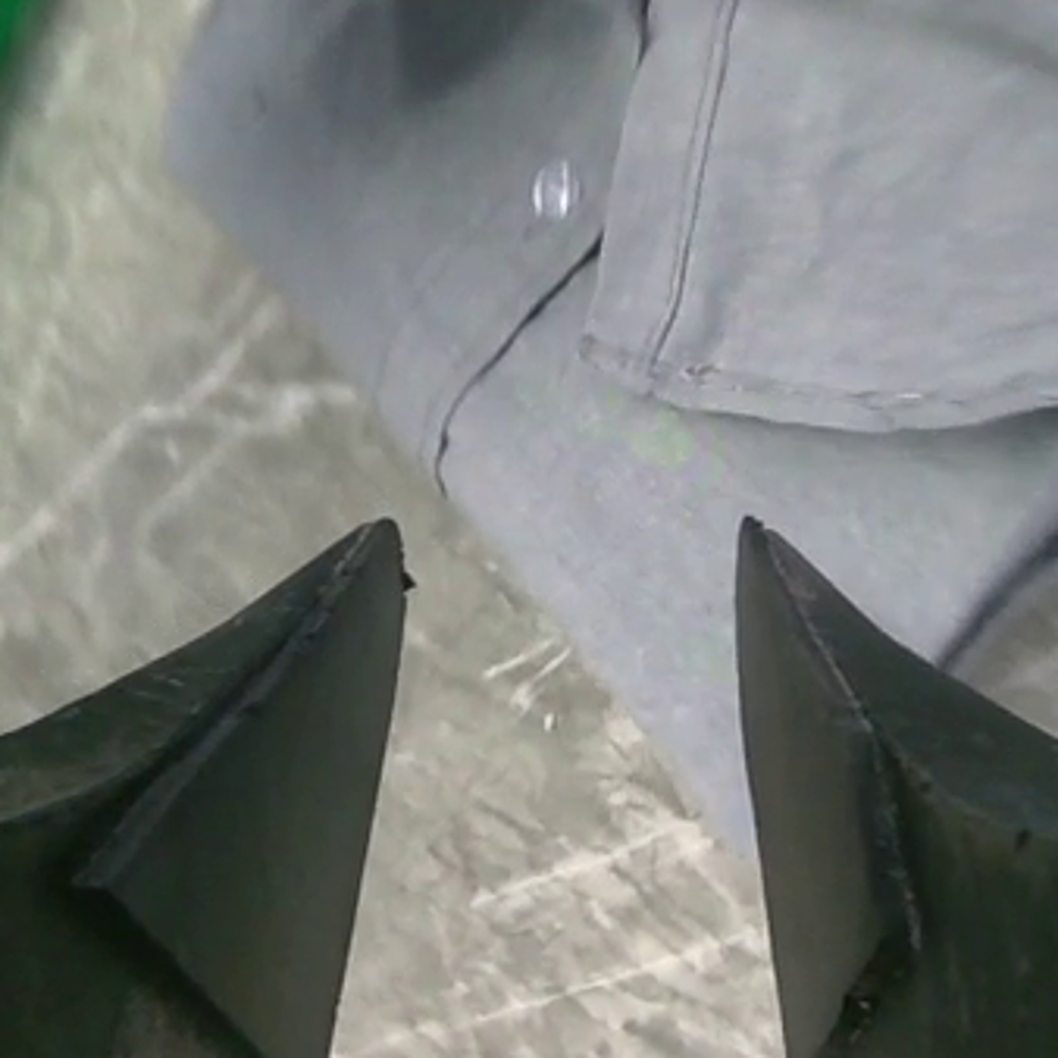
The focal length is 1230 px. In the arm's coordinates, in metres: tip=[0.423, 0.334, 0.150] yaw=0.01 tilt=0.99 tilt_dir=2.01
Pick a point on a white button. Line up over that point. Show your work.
White button: pixel (558, 189)
Spot straight below the gripper: (852, 495)
Gap right in the picture ≈ -0.063 m
Gap up in the picture ≈ 0.062 m
Picture right, in the arm's axes = (cos(yaw), sin(yaw)) = (cos(0.01), sin(0.01)) = (1.000, 0.010)
Picture up, in the arm's axes = (-sin(yaw), cos(yaw)) = (-0.010, 1.000)
Move = gap right × picture right + gap up × picture up = -0.063 × (1.000, 0.010) + 0.062 × (-0.010, 1.000) = (-0.064, 0.061) m
New position = tip + move = (0.423, 0.334) + (-0.064, 0.061) = (0.359, 0.395) m
Length of the move = √((-0.064)² + 0.061²) = 0.088 m
Lined up already (within 0.02 m)? 0.088 ≥ 0.02, so no
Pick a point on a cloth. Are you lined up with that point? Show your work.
Cloth: pixel (981, 29)
Spot straight below the gripper: (852, 495)
Gap right in the picture ≈ 0.024 m
Gap up in the picture ≈ 0.083 m
Picture right, in the arm's axes = (cos(yaw), sin(yaw)) = (cos(0.01), sin(0.01)) = (1.000, 0.010)
Picture up, in the arm's axes = (-sin(yaw), cos(yaw)) = (-0.010, 1.000)
Move = gap right × picture right + gap up × picture up = 0.024 × (1.000, 0.010) + 0.083 × (-0.010, 1.000) = (0.023, 0.083) m
New position = tip + move = (0.423, 0.334) + (0.023, 0.083) = (0.446, 0.417) m
Length of the move = √(0.023² + 0.083²) = 0.086 m
Lined up (within 0.02 m)? 0.086 ≥ 0.02, so no
